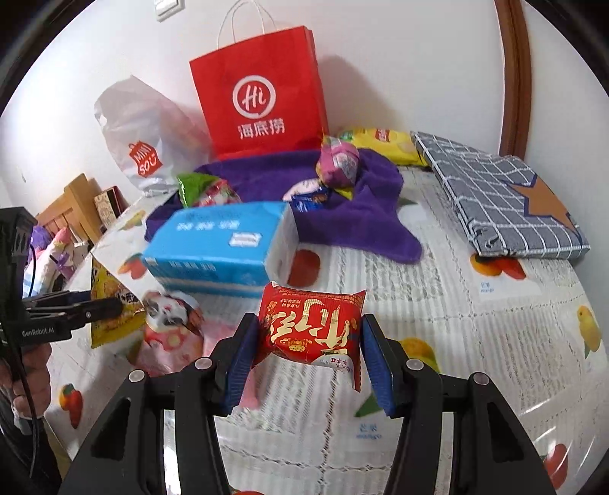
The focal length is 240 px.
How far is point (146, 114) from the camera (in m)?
0.317
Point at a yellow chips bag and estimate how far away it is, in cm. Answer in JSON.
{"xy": [394, 145], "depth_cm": 37.9}
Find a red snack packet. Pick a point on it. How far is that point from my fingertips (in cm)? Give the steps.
Where the fingertips would meet: pixel (311, 324), depth ~ 12.9 cm
Red snack packet: pixel (305, 327), depth ~ 10.4 cm
Forward = object depth - fingertip depth = 10.4 - 12.9 = -2.5 cm
Right of the fingertips ~ -0.3 cm
Down from the fingertips ~ -0.6 cm
Total distance = sqrt(forward**2 + right**2 + down**2) = sqrt((-2.5)**2 + (-0.3)**2 + (-0.6)**2) = 2.6 cm
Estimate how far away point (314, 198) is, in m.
0.290
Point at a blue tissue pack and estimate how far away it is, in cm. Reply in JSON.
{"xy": [227, 249], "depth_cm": 18.7}
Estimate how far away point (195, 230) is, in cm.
21.2
